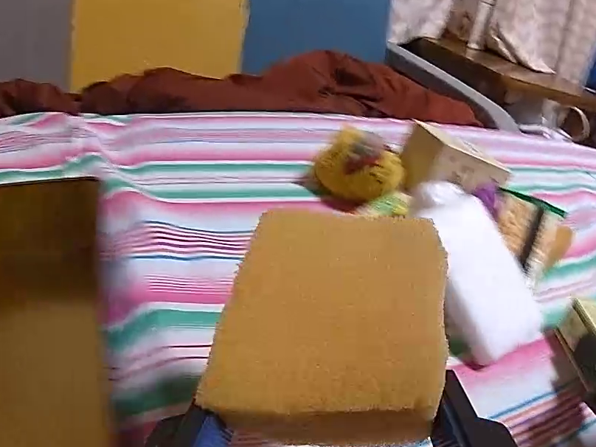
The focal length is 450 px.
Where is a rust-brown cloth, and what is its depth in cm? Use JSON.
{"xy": [322, 81], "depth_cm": 65.4}
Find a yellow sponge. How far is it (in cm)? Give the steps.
Position in the image: (330, 344)
Opposite edges: (220, 321), (445, 338)
Size in pixels = sqrt((445 - 220)^2 + (338 - 321)^2) = 226 px
Actual size: about 5.5 cm
Distance from the camera = focal length * actual size / size in pixels = 450 * 5.5 / 226 = 11.0 cm
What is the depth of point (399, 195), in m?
0.36
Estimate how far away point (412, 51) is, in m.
1.24
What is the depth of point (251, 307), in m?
0.11
